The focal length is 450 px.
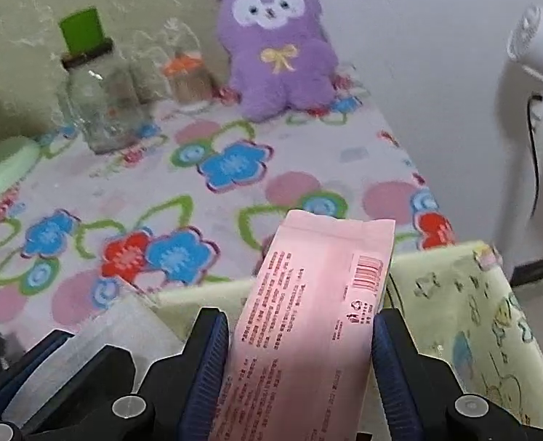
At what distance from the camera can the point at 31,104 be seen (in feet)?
2.125

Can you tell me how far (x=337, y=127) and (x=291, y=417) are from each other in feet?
1.432

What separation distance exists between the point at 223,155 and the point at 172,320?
1.008 ft

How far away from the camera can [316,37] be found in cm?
53.0

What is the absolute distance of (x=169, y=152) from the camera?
0.531m

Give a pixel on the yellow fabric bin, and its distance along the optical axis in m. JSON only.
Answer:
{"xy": [491, 329], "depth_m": 0.184}

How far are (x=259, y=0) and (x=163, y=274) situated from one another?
1.196 ft

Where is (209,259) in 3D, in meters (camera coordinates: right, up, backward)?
(-0.052, -0.033, -0.377)

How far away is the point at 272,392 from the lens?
106mm

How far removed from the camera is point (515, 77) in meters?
0.692

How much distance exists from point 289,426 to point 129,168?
47.0cm

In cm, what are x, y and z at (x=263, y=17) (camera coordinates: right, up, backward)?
(-1.2, 25.0, -51.3)

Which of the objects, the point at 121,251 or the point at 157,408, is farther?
the point at 121,251

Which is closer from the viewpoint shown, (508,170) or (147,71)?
(147,71)

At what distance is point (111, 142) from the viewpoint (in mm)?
551

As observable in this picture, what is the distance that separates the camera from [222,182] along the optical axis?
1.504 feet

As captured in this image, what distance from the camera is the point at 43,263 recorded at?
1.358 ft

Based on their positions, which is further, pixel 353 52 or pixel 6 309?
pixel 353 52
